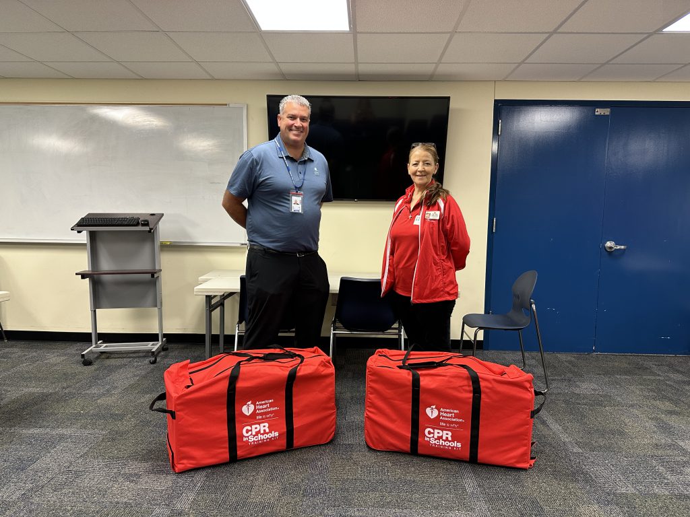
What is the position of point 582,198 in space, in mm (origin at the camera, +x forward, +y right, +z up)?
(3277, 2004, 509)

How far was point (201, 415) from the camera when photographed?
5.37ft

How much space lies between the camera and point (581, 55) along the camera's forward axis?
2688mm

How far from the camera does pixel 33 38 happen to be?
254 centimetres

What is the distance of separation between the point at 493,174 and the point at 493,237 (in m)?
0.55

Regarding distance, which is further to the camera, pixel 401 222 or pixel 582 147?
pixel 582 147

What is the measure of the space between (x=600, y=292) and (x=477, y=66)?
2.16 meters

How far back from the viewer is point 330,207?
336cm

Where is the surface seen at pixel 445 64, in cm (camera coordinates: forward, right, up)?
(287, 74, 144)

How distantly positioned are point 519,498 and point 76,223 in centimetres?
343

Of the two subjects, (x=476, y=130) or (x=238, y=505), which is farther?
(x=476, y=130)

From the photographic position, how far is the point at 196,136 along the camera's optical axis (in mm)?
3312

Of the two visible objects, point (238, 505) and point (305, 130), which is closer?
point (238, 505)

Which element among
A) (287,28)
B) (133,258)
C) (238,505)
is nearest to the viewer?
(238,505)

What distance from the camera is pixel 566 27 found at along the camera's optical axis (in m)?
2.31

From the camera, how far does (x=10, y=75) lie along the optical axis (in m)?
3.23

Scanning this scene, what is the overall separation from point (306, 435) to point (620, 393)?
7.09 ft

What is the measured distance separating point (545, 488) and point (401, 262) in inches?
44.9

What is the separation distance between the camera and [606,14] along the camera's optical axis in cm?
215

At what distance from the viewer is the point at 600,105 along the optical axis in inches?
126

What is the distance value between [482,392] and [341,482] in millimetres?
707

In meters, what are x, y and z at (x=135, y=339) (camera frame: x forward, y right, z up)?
(3.51, -1.89, -0.73)

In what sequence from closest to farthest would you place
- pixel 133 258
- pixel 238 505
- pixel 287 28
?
pixel 238 505 → pixel 287 28 → pixel 133 258
